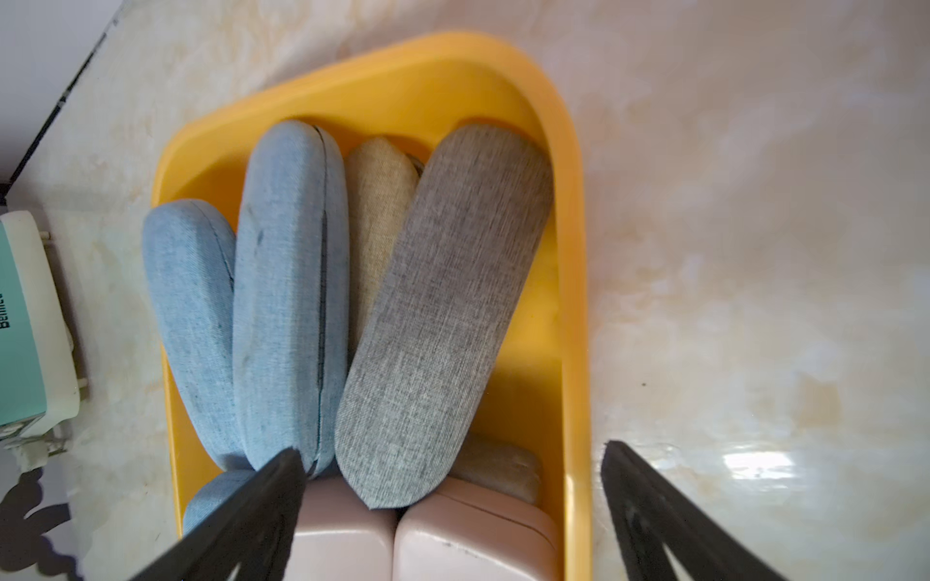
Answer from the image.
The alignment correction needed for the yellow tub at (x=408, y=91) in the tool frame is 0.8 inches to the left and 3.7 inches up.
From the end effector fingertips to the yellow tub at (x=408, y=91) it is 5.2 inches.
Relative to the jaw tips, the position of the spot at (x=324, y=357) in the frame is higher.
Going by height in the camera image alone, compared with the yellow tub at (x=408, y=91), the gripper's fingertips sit lower.
